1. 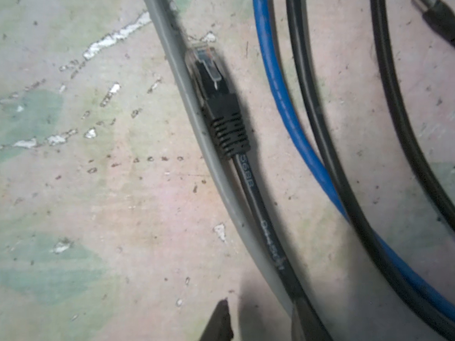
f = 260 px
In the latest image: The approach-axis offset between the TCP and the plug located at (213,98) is 1.5 in.
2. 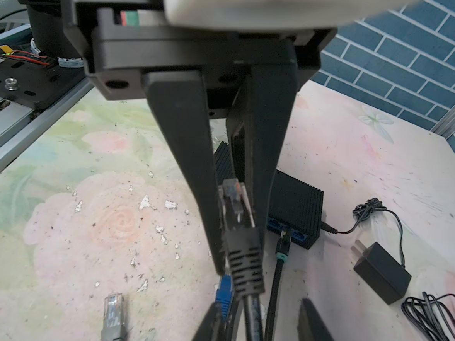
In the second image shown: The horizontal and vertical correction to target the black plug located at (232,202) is 0.3 in to the left and 1.1 in up.
